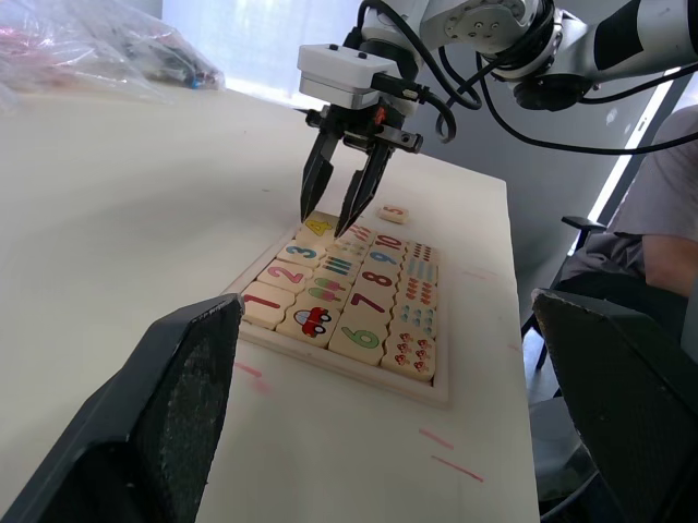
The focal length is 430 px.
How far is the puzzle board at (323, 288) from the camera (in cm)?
27.3
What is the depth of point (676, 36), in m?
0.33
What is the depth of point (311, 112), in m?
0.34
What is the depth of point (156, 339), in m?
0.07
